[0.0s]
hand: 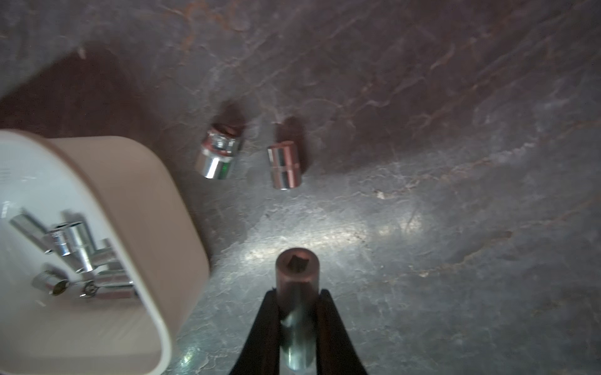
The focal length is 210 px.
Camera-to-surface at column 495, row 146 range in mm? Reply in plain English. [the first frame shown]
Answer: The picture puts the surface at column 495, row 146 at a depth of 119mm.
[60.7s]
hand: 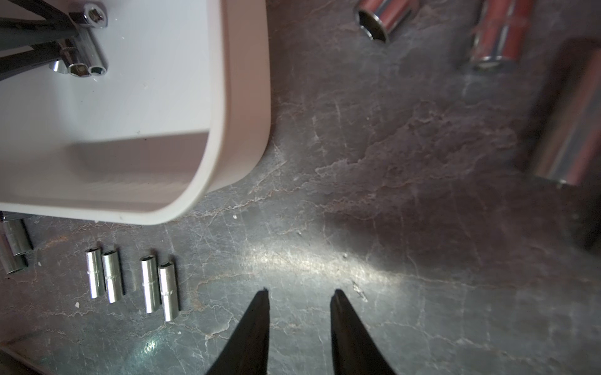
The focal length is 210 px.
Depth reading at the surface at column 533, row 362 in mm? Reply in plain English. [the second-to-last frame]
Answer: Relative to the camera, the surface at column 533, row 362 sits at a depth of 154mm.
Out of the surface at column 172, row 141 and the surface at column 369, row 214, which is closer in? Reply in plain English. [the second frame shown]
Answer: Depth-wise, of the surface at column 172, row 141 and the surface at column 369, row 214, the nearer is the surface at column 369, row 214.
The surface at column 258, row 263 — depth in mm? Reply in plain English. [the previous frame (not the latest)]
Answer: The range from the camera to the surface at column 258, row 263 is 178mm.
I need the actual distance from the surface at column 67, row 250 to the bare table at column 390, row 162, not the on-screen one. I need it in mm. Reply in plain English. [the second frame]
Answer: In the real scene, the surface at column 67, row 250 and the bare table at column 390, row 162 are separated by 352mm, point to point.
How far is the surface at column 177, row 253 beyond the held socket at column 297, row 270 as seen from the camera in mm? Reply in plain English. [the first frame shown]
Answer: Measured from the camera, the surface at column 177, row 253 sits behind the held socket at column 297, row 270 by 70mm.
